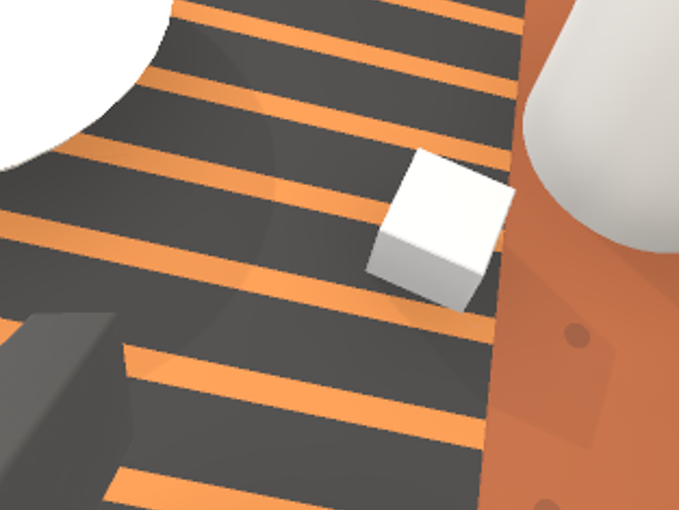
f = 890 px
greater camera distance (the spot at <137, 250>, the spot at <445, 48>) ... the spot at <445, 48>
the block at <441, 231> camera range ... 10 inches
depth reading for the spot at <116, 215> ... 11 inches
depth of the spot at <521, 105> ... 13 inches
